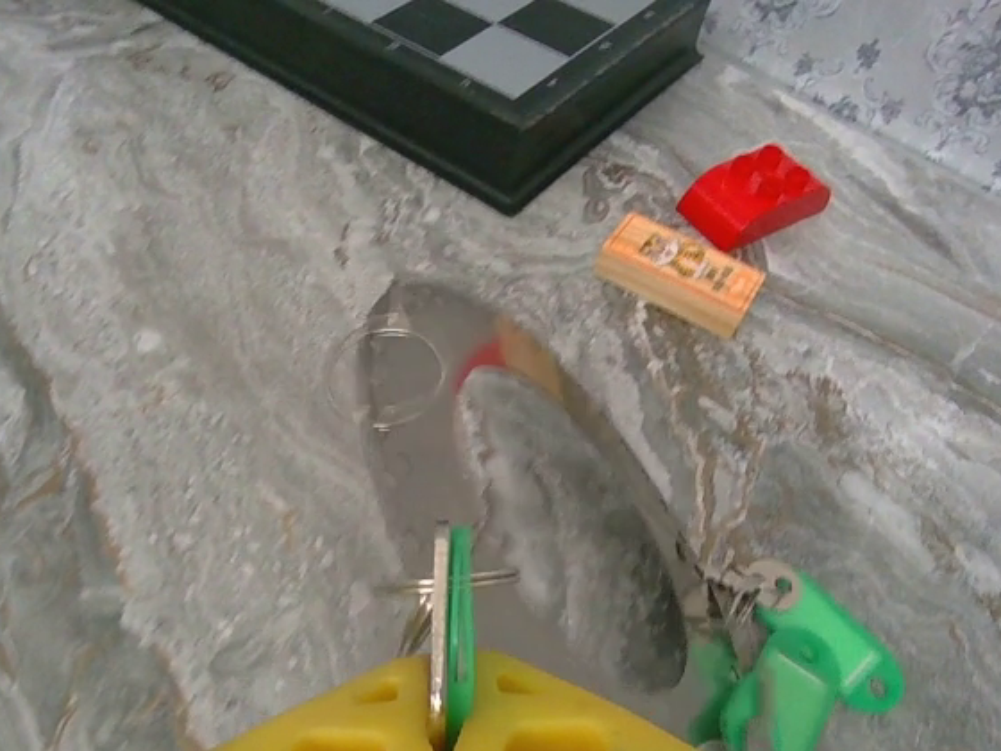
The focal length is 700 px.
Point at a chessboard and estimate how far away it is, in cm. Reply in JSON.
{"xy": [492, 93], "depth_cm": 28.1}
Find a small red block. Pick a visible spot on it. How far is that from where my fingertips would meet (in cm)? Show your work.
Where the fingertips would meet: pixel (444, 694), depth ≈ 9.3 cm
Small red block: pixel (762, 192), depth ≈ 29.2 cm
Forward = object depth − fingertip depth = 29.2 − 9.3 = 19.9 cm
Right of the fingertips ≈ 13.6 cm
Down from the fingertips ≈ -13.5 cm
Distance = √(forward² + right² + down²) = √(19.9² + 13.6² + (-13.5)²) = 27.6 cm
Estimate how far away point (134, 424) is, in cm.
23.5
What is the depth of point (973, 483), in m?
0.240
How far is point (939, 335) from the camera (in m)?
0.279
